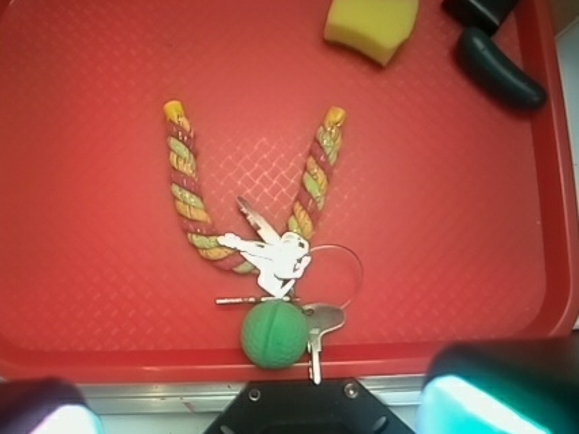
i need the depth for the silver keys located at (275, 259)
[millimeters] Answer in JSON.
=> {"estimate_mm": 274}
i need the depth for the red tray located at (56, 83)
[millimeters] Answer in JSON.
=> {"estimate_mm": 288}
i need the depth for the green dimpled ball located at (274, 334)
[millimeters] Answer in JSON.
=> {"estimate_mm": 245}
